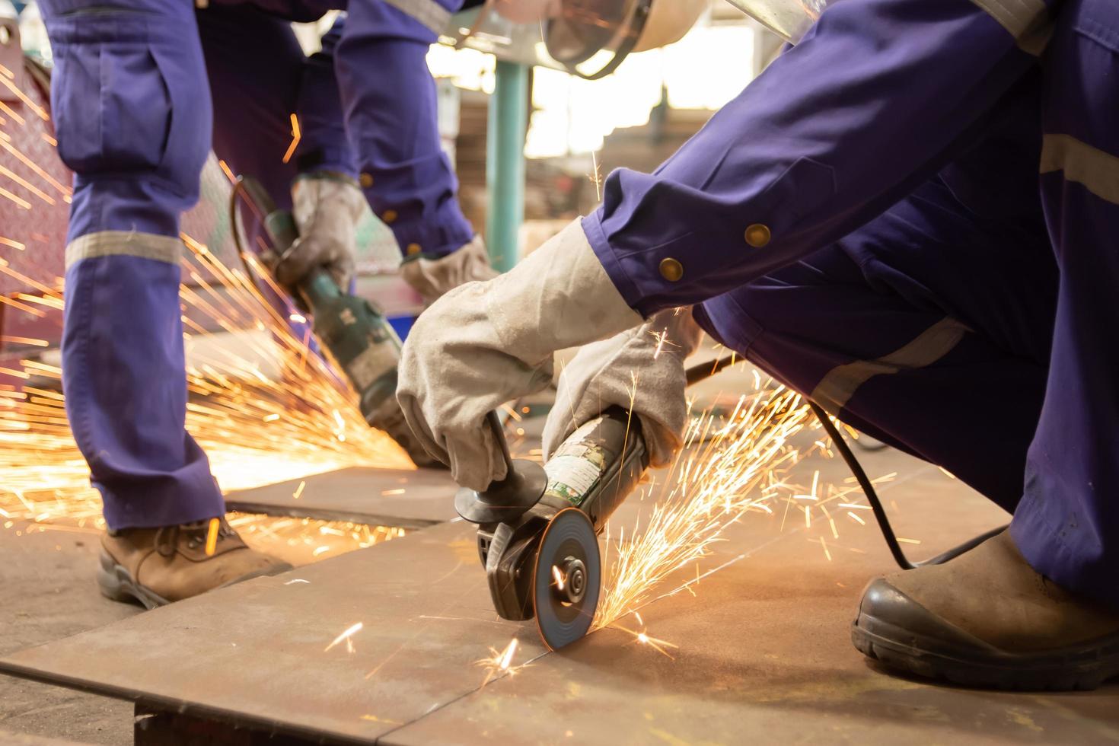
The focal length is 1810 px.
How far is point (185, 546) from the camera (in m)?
1.61
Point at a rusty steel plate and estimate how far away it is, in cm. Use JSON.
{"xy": [357, 497], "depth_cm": 193.0}
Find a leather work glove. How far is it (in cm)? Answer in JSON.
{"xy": [502, 348], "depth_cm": 124.3}
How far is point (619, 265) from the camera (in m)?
1.22
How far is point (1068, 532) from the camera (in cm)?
126.4
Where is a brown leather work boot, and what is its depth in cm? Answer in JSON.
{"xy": [176, 562], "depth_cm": 159.4}
